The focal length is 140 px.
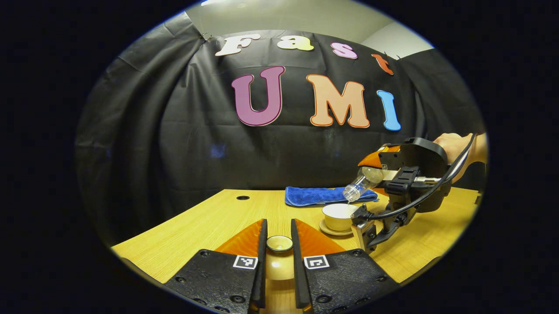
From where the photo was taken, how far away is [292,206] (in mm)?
434

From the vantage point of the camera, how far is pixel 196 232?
0.212 meters

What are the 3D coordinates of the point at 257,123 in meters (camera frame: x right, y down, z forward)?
(-0.109, -0.175, 0.575)

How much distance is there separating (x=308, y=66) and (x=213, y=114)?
1.778ft

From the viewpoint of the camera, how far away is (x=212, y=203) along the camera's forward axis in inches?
16.79

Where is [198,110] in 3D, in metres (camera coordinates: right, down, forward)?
(-0.399, -0.265, 0.542)

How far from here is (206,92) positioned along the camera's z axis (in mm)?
548

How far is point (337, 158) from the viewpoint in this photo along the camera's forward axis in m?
0.620

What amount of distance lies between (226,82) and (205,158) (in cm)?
43.7

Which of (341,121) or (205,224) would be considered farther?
(341,121)

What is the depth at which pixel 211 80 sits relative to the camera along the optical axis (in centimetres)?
54.8

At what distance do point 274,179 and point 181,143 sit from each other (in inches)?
18.56

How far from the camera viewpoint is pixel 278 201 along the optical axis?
0.491 meters

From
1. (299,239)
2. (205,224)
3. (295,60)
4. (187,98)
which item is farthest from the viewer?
(295,60)

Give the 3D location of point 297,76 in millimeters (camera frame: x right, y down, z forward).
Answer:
(71, -448, 557)

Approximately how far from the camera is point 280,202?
479mm

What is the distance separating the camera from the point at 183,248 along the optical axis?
14.2 centimetres

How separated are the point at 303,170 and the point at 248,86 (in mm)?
500

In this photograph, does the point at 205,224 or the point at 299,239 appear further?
the point at 205,224

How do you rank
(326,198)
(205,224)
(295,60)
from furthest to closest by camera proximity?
(295,60) → (326,198) → (205,224)

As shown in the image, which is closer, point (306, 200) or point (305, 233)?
point (305, 233)

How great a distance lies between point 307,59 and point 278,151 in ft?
1.913

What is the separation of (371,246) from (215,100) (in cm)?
76.0
